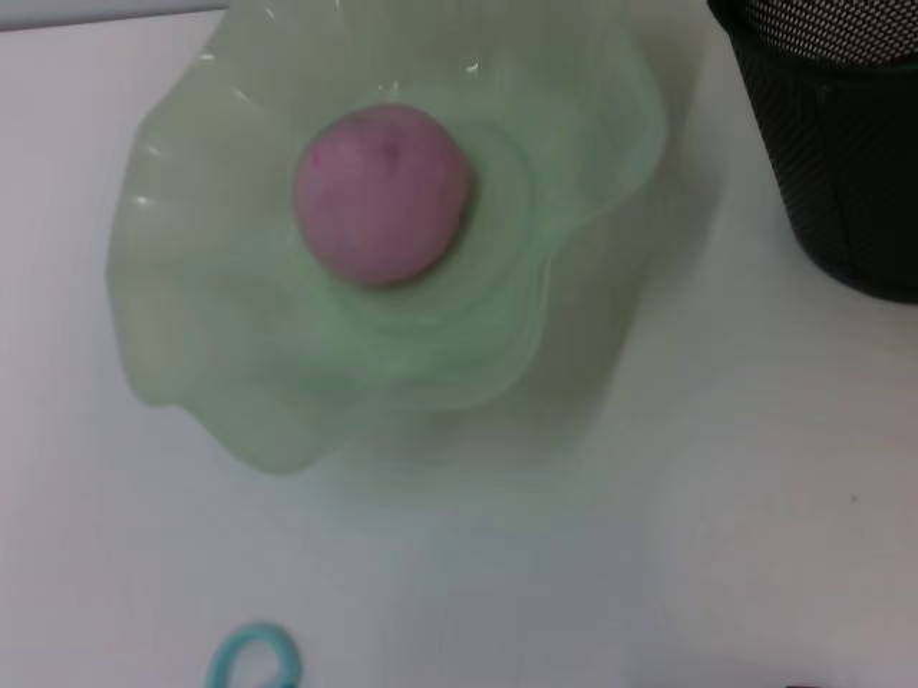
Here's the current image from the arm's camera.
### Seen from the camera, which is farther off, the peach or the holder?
peach

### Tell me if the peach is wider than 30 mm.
yep

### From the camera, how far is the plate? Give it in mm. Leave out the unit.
319

